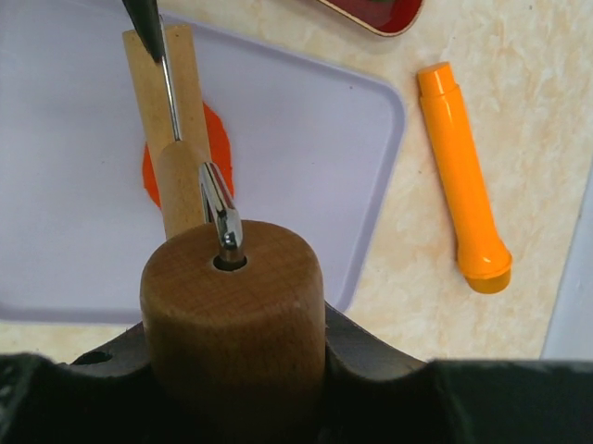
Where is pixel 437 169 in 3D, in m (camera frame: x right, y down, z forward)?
(0.132, -0.049, 0.391)

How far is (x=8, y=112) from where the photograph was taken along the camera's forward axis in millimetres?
231

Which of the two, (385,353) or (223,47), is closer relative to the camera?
(385,353)

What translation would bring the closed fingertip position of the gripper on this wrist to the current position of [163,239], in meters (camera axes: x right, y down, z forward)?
(-0.084, -0.009, 0.148)

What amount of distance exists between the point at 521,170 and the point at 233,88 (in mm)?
323

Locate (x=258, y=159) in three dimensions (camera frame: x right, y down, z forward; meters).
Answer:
(-0.030, -0.048, 0.310)

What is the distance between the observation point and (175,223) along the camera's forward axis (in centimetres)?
14.8

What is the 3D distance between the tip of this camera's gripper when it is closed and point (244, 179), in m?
0.17

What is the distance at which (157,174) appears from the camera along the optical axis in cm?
16.6

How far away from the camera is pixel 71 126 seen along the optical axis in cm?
24.7

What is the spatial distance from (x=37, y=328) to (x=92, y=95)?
0.571 feet

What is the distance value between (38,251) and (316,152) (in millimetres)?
219

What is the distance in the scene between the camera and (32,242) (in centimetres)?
25.7

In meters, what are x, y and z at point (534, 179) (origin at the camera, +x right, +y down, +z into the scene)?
(0.255, -0.045, 0.453)

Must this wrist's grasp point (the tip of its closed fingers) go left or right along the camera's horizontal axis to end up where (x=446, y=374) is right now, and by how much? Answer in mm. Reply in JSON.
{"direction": "right", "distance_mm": 30}

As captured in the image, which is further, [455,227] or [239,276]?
[455,227]

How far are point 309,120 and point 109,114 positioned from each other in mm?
147

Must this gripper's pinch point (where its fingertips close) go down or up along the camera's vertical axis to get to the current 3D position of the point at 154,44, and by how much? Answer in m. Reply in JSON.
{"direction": "up", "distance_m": 0.081}

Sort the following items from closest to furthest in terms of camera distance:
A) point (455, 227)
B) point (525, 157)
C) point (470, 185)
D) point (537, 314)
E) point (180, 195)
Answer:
point (180, 195) → point (470, 185) → point (455, 227) → point (525, 157) → point (537, 314)

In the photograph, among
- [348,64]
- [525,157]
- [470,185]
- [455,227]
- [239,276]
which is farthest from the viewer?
[525,157]

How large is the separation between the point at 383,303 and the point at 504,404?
0.40 metres

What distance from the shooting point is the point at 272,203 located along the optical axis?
1.068ft

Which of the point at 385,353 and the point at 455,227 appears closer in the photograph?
the point at 385,353

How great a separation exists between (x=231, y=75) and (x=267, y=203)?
10.2cm

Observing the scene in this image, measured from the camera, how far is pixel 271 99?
0.984 ft

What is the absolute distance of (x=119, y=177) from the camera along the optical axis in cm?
26.9

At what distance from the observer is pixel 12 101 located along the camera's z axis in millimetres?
230
